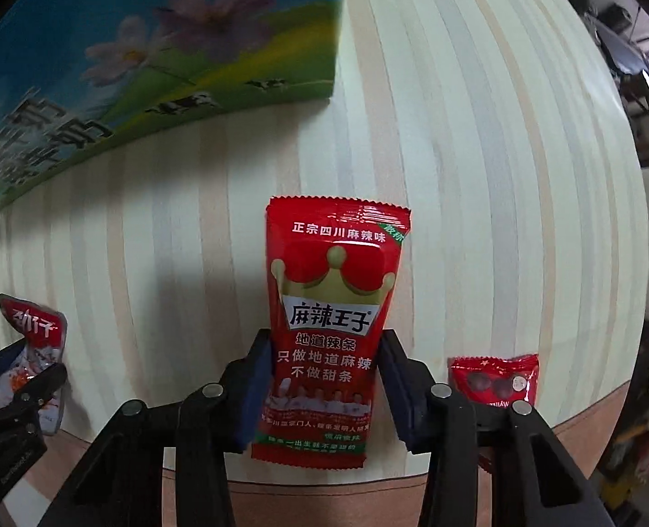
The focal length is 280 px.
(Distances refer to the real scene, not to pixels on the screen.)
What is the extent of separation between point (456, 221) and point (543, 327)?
8.9cm

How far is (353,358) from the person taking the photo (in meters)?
0.095

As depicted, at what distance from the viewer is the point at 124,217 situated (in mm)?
127

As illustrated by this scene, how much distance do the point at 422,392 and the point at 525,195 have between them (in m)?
0.116

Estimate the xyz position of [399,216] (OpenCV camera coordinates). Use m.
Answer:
(0.024, -0.015, 0.086)

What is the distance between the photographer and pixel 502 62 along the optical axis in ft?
0.366

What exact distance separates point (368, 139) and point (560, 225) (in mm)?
121

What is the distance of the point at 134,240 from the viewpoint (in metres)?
0.128

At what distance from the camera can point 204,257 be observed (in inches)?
5.05

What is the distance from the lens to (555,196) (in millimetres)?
117

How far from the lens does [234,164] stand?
0.124 meters

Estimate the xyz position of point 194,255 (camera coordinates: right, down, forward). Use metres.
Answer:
(-0.064, -0.004, 0.128)

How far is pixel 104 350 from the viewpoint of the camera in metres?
0.136

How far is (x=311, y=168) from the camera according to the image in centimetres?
12.4

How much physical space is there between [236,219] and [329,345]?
0.073 meters

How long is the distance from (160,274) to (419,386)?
130mm

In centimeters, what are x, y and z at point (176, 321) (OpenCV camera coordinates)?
(-7.9, 3.1, 13.2)

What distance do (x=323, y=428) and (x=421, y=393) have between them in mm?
46

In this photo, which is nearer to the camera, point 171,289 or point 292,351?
point 292,351
